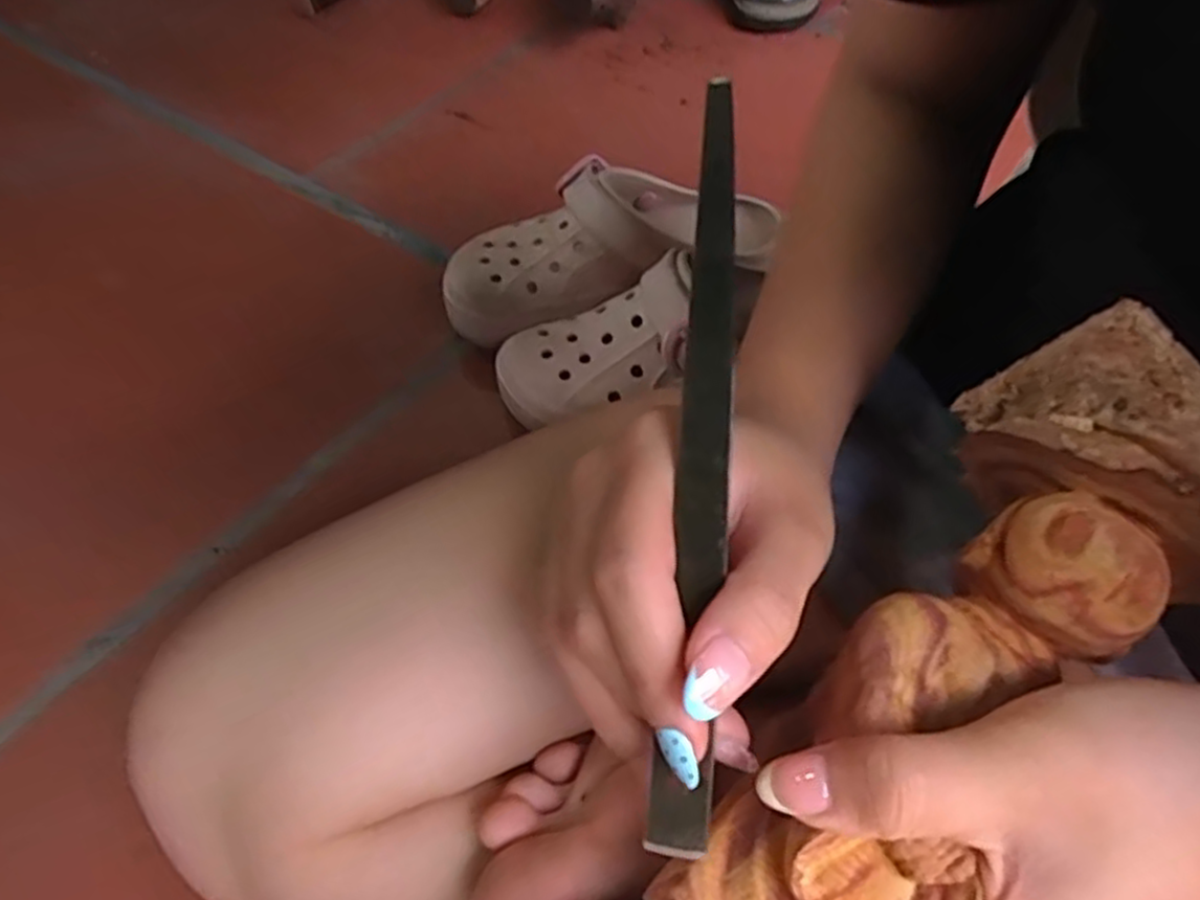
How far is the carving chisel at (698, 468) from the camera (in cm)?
18.9
